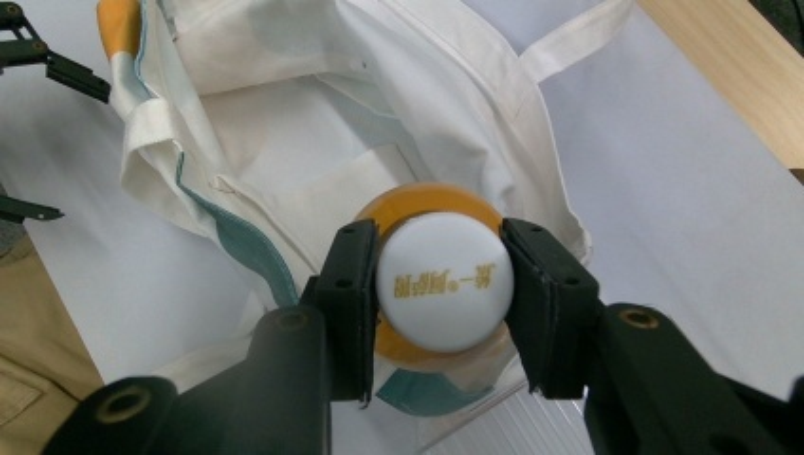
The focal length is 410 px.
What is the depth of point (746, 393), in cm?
6.2
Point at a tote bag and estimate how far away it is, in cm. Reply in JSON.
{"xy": [300, 105], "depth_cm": 31.6}
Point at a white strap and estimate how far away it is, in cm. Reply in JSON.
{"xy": [577, 40], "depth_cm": 23.3}
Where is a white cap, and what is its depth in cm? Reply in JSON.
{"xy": [444, 270], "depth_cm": 8.8}
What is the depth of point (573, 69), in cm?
32.2
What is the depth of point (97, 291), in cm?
30.4
